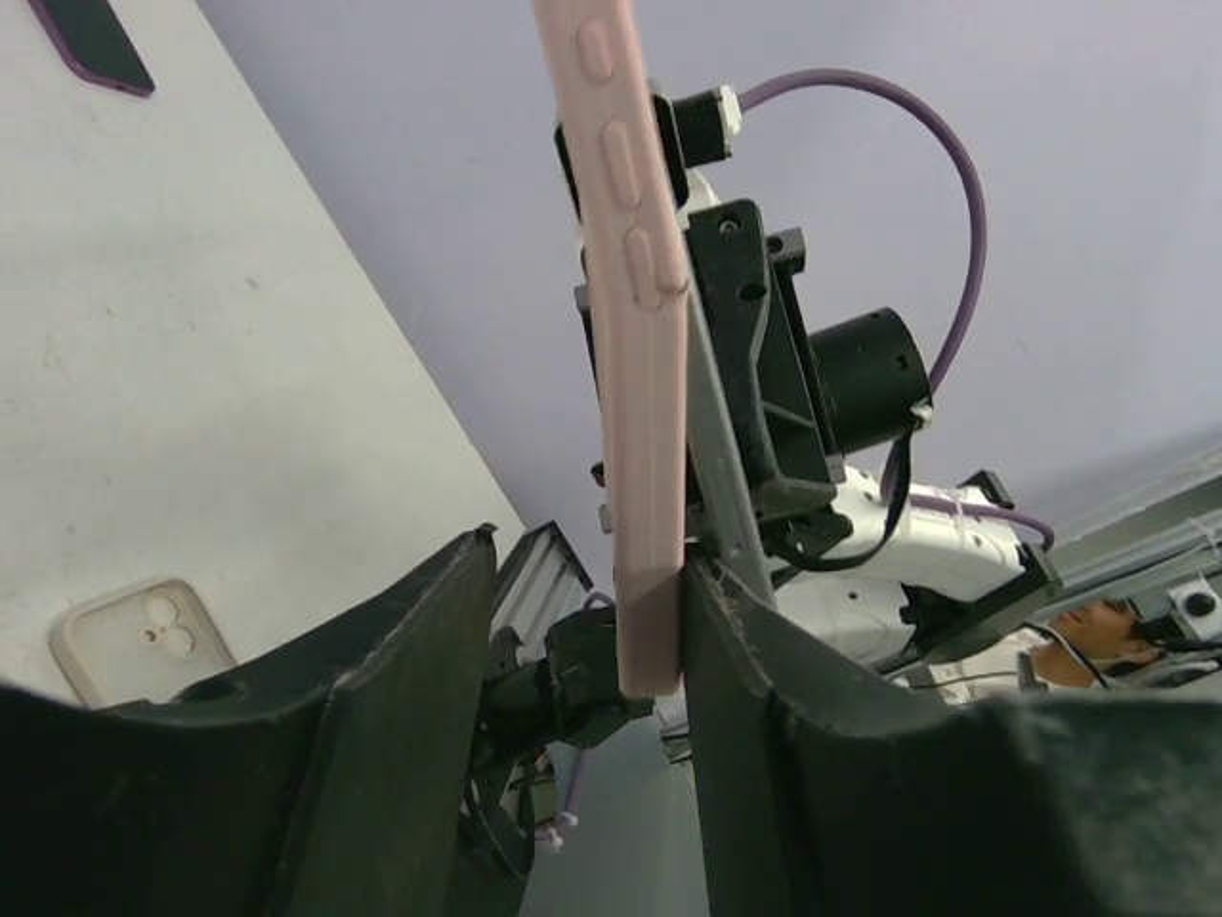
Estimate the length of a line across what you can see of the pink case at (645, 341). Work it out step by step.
Physical size ≈ 1.4 cm
Edge pixels: (594, 348), (688, 336)
Size in the image = √((688 − 594)² + (348 − 336)²) = 95 px
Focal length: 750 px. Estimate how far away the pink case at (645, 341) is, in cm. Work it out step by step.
Depth = focal length × physical size / size in the image = 750 × 1.4 / 95 = 11.1 cm
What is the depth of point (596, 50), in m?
0.09
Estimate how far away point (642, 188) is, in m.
0.10
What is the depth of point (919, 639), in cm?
53.5
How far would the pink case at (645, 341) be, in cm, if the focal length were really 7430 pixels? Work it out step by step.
Depth = focal length × physical size / size in the image = 7430 × 1.4 / 95 = 109.5 cm
